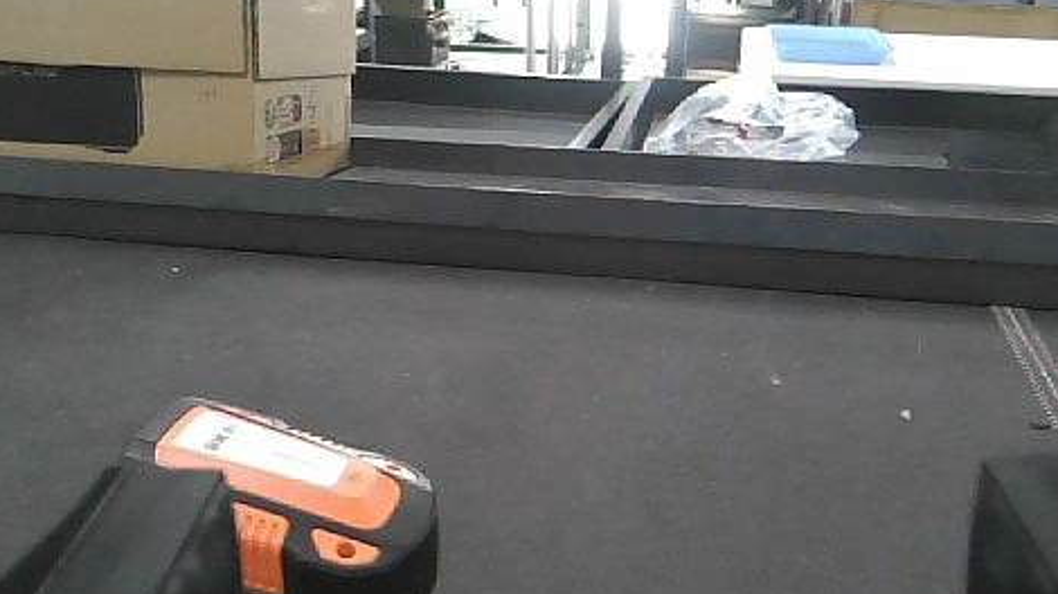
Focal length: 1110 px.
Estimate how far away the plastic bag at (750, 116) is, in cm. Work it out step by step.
Physical span ~ 28.1 cm
Opposite edges: (671, 113), (853, 122)
Apparent span = sqrt((853 - 671)**2 + (122 - 113)**2) = 182 px
Distance from the camera = focal length * physical span / apparent span = 1110 * 28.1 / 182 = 171.4 cm
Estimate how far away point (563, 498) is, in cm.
67.1
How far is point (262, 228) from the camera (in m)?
1.046
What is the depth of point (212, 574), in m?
0.104
